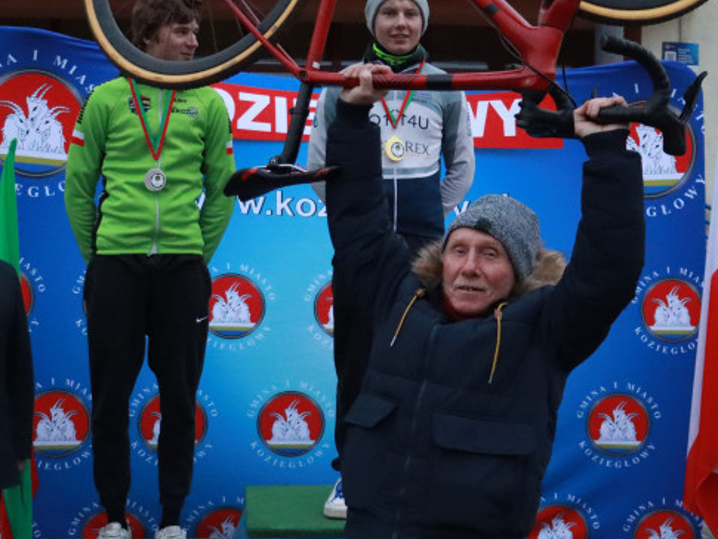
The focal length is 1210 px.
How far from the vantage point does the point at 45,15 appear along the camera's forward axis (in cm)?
1278

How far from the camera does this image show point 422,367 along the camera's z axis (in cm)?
279

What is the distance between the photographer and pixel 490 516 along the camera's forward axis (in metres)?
2.67

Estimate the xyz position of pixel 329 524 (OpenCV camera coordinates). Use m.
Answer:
(-0.10, 0.87, 4.10)

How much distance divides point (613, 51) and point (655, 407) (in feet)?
11.7

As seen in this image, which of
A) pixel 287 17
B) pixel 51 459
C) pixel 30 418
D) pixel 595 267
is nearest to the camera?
pixel 595 267

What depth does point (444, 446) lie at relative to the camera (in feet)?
8.80

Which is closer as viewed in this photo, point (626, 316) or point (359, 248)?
point (359, 248)

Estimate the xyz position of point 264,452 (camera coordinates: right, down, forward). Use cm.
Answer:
(-46, 89, 584)

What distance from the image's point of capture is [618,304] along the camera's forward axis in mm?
2685

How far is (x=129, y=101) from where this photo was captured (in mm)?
4688

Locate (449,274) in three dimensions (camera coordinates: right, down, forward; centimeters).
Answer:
(22, 1, 288)

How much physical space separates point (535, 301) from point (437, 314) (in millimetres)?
236

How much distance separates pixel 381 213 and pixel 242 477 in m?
3.03

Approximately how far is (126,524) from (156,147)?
1467mm

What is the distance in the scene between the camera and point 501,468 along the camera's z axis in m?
2.69

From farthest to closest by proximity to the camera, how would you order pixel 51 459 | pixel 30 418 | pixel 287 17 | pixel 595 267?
pixel 51 459 → pixel 30 418 → pixel 287 17 → pixel 595 267

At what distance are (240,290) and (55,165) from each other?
104cm

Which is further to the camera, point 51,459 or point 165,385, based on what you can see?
point 51,459

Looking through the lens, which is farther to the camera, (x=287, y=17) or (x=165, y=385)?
(x=165, y=385)

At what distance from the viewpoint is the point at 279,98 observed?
5.98 m

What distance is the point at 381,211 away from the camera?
3.06 m

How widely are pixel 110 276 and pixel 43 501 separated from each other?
4.81 ft
